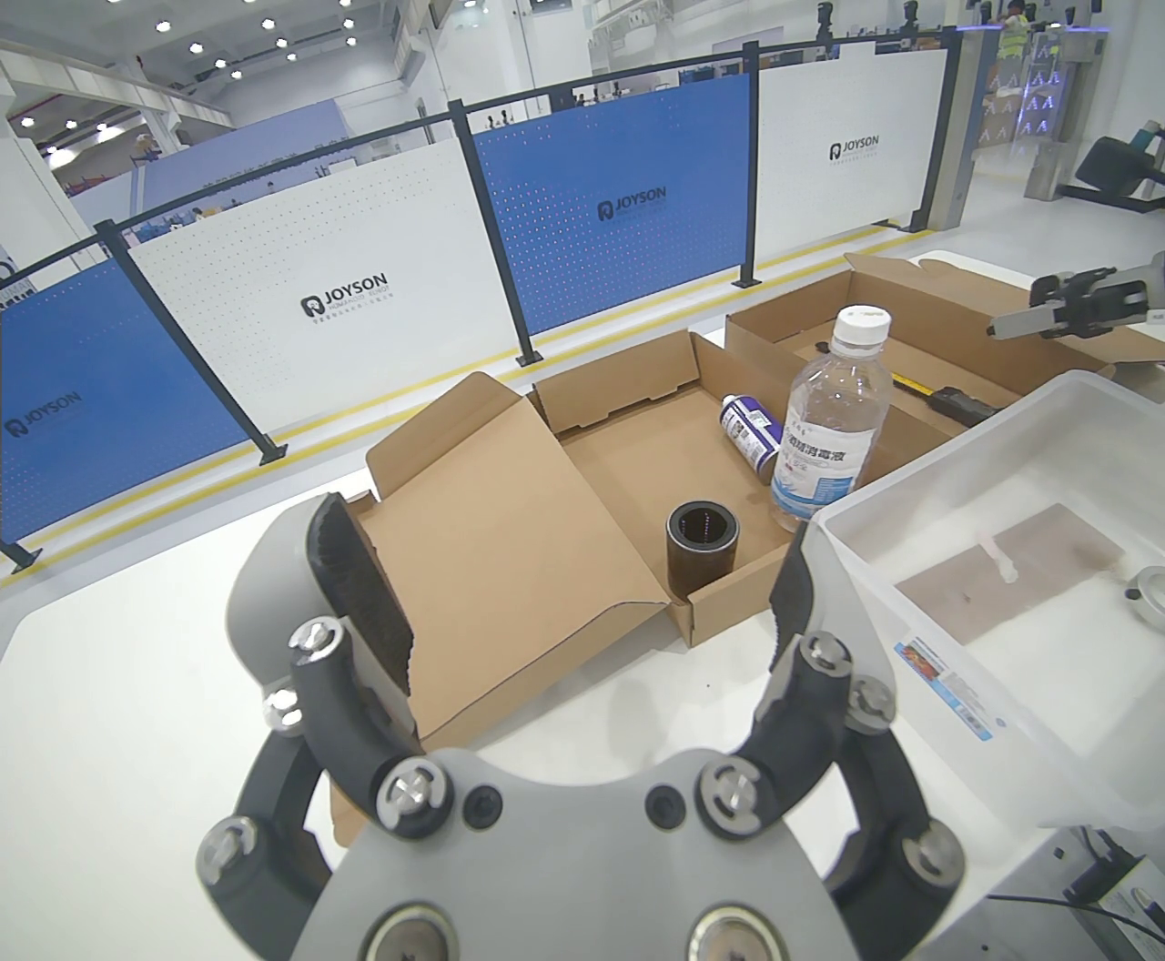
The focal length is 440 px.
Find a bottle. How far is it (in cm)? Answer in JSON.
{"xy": [839, 401], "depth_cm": 28.1}
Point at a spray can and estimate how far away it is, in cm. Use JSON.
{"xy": [746, 421], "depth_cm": 42.5}
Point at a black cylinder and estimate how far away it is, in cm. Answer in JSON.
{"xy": [702, 529], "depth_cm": 32.5}
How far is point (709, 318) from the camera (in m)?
2.411
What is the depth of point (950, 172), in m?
2.583
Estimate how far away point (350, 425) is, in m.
2.323
